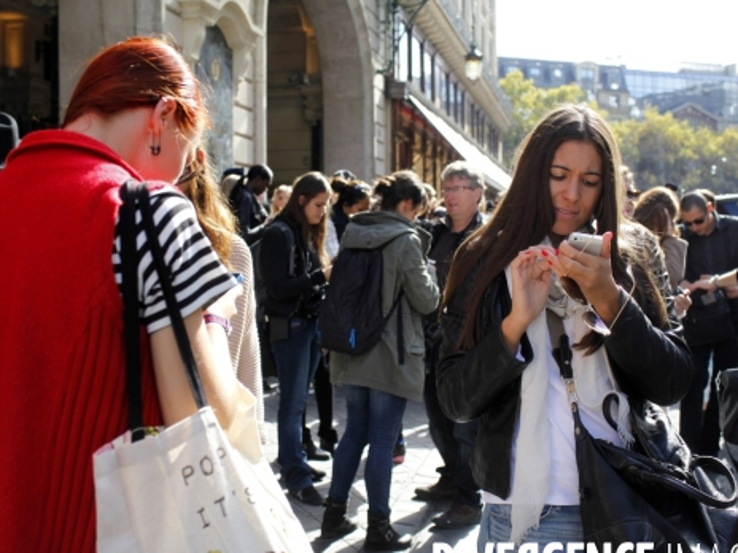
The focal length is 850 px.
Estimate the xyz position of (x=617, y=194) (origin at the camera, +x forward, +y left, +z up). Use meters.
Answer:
(2.39, -0.70, 0.23)

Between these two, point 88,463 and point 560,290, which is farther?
point 560,290

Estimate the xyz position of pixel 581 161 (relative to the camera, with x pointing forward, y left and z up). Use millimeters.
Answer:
(2356, -588, 320)

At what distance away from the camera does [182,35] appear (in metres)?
9.34

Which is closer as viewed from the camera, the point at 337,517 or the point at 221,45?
the point at 337,517

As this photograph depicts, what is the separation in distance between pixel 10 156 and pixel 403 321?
129 inches

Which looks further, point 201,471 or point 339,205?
point 339,205

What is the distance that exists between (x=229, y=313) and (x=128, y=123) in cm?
47

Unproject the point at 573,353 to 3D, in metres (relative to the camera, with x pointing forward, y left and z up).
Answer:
(2.24, -0.54, -0.20)

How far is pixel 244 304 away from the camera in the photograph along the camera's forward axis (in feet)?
9.67

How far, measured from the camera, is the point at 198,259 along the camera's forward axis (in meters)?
1.51

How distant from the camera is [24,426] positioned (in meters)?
1.46

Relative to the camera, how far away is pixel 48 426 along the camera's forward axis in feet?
4.80

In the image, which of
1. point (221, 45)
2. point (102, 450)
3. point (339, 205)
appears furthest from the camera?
point (221, 45)

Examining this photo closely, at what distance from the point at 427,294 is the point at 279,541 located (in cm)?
328

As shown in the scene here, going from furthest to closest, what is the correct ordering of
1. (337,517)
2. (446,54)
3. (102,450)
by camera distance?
(446,54), (337,517), (102,450)

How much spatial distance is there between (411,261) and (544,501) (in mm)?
2686

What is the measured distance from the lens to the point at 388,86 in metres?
17.5

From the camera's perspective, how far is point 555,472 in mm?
2180

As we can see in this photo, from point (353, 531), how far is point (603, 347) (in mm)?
2932

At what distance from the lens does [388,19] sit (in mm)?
17511

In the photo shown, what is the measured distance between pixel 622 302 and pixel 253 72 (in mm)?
9918

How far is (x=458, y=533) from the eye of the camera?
4.91m
